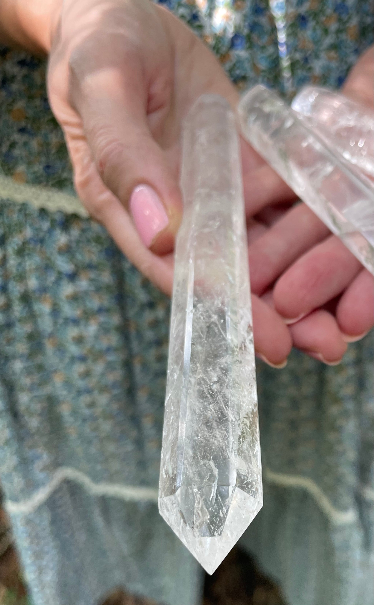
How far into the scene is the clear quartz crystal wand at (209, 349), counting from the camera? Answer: 14.6 cm
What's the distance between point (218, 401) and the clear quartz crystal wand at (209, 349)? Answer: 1.5 cm
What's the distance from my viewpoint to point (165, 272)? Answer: 20.4 cm
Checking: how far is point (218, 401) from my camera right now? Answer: 13.9 cm
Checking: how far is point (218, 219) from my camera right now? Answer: 18.1 cm
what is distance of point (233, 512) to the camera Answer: 12.8 cm
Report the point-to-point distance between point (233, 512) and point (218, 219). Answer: 9.2 cm
